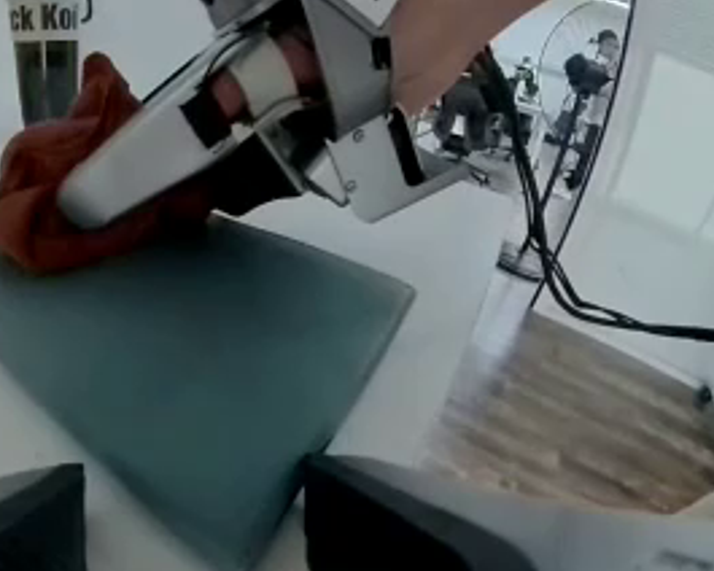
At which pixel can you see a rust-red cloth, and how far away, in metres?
[47, 187], 0.128 metres

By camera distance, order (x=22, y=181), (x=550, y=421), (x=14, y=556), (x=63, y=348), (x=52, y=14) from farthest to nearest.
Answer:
(x=550, y=421)
(x=52, y=14)
(x=22, y=181)
(x=63, y=348)
(x=14, y=556)

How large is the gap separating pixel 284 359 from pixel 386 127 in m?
0.105

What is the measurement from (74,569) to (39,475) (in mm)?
39

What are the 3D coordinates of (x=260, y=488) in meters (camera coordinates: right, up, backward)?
(-0.025, -0.061, -0.113)

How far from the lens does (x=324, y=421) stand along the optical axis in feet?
0.393

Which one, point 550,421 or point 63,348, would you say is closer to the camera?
point 63,348

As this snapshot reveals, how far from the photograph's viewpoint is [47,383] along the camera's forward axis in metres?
0.104

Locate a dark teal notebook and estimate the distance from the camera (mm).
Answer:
[189,343], 119 mm

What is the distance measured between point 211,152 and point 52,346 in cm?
9.1

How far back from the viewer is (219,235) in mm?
210

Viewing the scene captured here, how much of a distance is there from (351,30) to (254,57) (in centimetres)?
3.5

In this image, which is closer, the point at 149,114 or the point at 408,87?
the point at 149,114

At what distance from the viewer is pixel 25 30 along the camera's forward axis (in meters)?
0.272

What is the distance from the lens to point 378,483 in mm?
82

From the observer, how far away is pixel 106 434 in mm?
103

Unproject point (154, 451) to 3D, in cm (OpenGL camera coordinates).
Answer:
(-5.4, -4.9, -10.2)

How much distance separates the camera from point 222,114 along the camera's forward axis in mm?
133

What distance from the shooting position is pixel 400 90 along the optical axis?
176 mm
